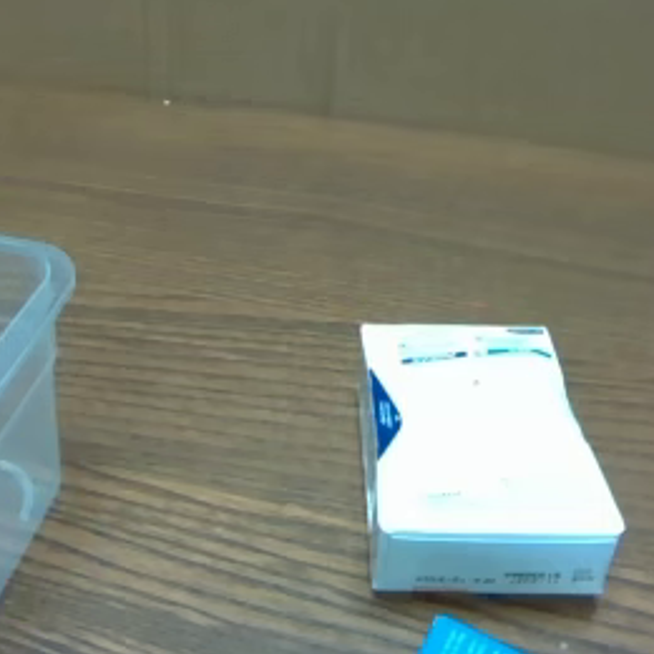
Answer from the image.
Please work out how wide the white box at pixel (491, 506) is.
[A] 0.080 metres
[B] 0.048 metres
[A] 0.080 metres
